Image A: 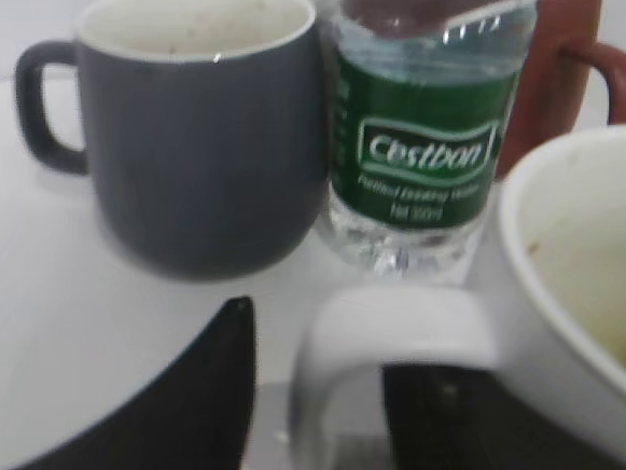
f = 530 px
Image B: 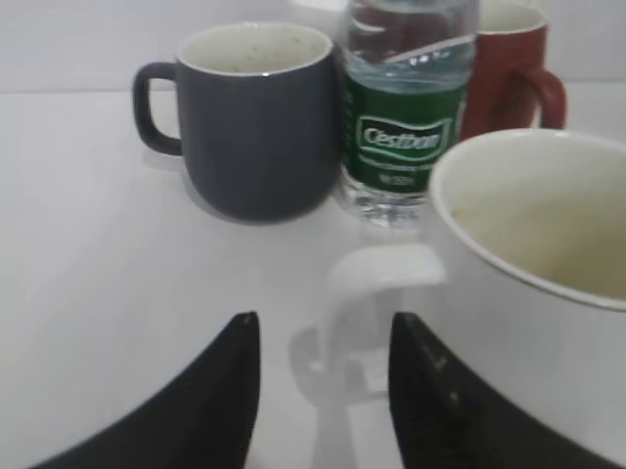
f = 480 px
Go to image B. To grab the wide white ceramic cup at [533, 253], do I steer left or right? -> right
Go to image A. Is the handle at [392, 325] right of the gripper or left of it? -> right
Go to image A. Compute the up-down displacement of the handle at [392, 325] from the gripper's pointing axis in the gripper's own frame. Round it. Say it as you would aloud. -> one centimetre up
